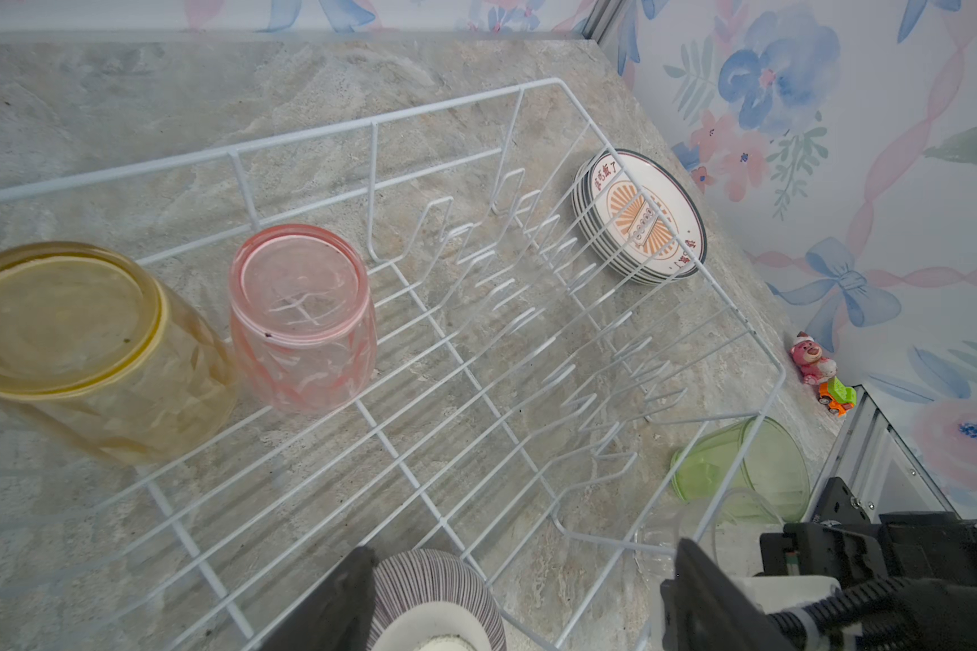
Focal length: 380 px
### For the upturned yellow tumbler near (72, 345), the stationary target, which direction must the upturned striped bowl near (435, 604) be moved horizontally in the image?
Left

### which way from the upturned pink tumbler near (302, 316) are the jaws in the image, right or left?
Right

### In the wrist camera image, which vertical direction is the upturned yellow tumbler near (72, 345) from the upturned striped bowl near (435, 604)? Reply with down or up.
Up

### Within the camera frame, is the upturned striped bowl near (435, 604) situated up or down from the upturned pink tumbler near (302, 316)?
Down

